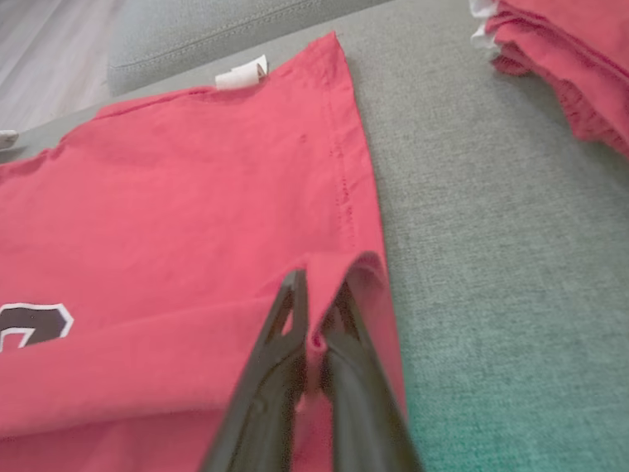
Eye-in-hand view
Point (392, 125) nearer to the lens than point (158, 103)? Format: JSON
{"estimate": true}
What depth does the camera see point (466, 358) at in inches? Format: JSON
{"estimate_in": 4.9}
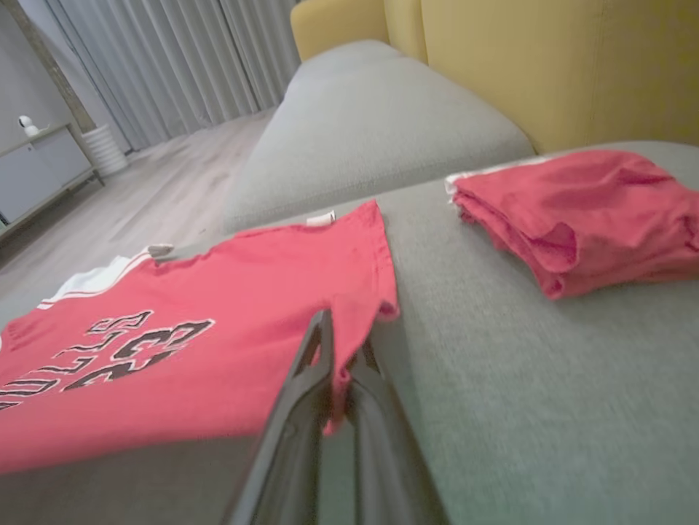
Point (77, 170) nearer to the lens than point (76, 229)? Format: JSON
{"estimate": false}
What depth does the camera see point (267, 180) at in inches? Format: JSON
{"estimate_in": 25.6}
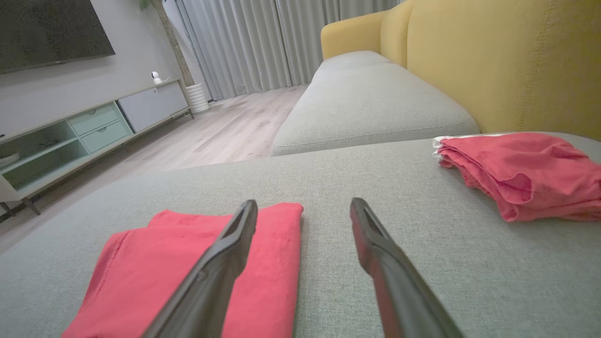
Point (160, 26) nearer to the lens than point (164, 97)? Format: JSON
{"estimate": false}
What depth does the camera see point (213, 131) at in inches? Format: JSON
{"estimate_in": 87.8}
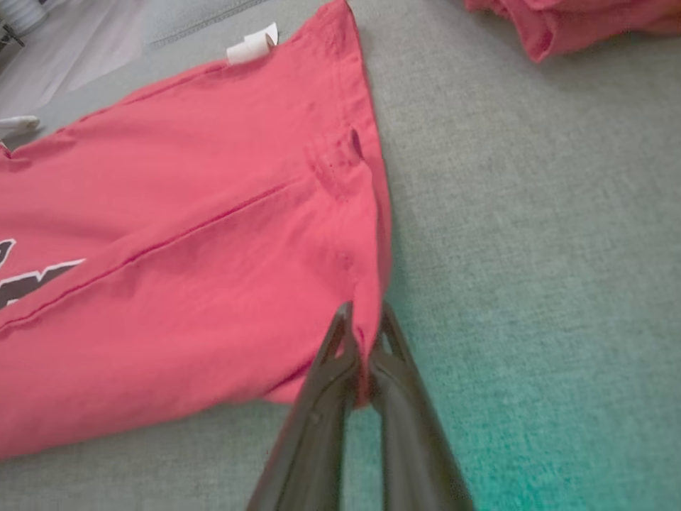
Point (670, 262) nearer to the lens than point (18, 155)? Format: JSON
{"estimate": true}
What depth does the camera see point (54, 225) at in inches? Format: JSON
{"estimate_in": 7.6}
